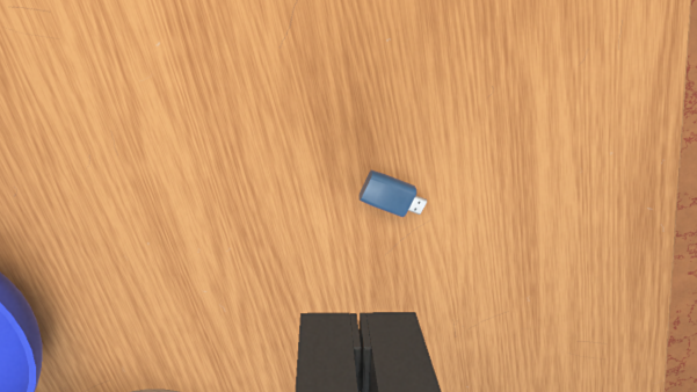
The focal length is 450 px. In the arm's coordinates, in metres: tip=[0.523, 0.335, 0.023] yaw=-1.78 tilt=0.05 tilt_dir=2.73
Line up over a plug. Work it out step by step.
Plug: at (391, 195)
Going straight down, the gripper lands at: (345, 208)
Error right in the image: about 0.020 m
Error up in the image: about 0.010 m
Image right, in the arm's axes = (cos(yaw), sin(yaw)) = (cos(-1.78), sin(-1.78)) = (-0.208, -0.978)
Image up, in the arm's axes = (-sin(yaw), cos(yaw)) = (0.978, -0.208)
Move = error right * image right + error up * image up = 0.020 * (-0.208, -0.978) + 0.010 * (0.978, -0.208) = (0.006, -0.022) m
Goal = tip + move = (0.523, 0.335) + (0.006, -0.022) = (0.529, 0.313) m
Length of the move = sqrt(0.006^2 + (-0.022)^2) = 0.023 m
Lined up already (within 0.02 m)? 0.023 >= 0.02, so no
